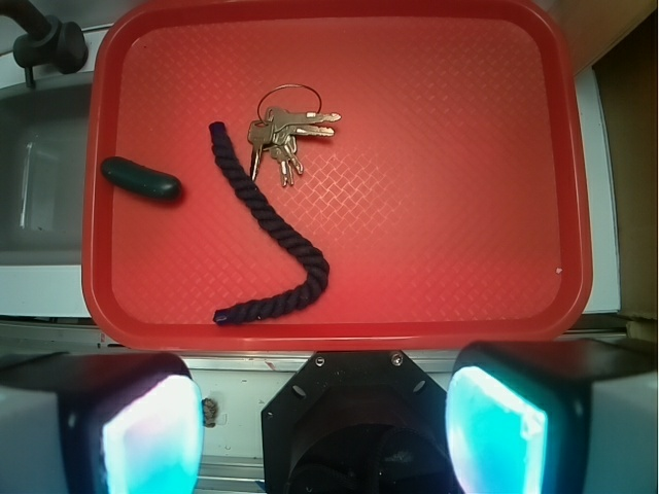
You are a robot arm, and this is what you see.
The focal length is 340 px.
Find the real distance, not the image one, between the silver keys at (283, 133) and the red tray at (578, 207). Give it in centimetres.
around 25 cm
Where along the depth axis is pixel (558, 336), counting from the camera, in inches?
around 10 in
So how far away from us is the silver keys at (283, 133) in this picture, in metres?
around 0.29 m
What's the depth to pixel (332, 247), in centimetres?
around 28 cm
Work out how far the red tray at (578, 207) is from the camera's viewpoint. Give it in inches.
around 11 in
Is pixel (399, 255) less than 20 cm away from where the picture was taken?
no
